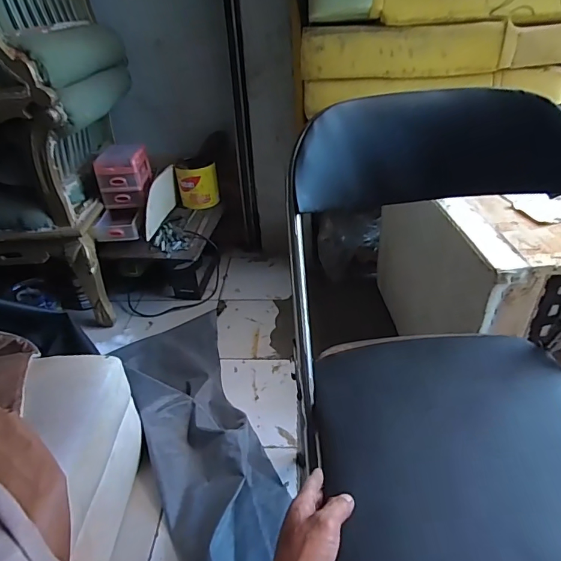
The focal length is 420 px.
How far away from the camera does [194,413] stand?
1046mm

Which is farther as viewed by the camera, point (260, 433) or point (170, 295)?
point (170, 295)

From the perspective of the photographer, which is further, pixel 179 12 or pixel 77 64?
pixel 179 12

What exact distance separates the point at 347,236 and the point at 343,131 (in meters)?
0.968

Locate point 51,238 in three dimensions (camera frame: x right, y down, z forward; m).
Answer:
(-0.674, -0.125, 1.230)

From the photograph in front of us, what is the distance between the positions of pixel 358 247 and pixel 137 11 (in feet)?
3.633

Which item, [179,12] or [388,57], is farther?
[179,12]

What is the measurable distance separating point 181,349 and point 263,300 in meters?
0.349

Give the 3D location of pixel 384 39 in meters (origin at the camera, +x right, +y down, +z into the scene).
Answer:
(0.282, -0.654, 1.134)

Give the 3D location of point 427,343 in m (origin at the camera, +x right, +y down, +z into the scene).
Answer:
(0.242, 0.103, 0.685)

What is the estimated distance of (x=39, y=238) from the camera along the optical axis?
4.017 ft

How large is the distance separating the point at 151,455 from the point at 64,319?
408mm

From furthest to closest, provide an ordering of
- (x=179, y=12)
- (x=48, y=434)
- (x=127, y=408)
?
1. (x=179, y=12)
2. (x=127, y=408)
3. (x=48, y=434)

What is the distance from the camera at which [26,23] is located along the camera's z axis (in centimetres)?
108.3

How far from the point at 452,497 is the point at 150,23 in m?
1.606

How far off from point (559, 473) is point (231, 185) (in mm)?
1399

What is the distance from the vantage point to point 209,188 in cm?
155.8

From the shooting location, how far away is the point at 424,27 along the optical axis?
1104 millimetres

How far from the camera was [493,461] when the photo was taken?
49.9cm

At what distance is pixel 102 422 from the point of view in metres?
0.802

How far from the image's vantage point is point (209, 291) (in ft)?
5.101

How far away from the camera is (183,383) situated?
1170mm

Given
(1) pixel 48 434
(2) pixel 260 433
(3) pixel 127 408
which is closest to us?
(1) pixel 48 434
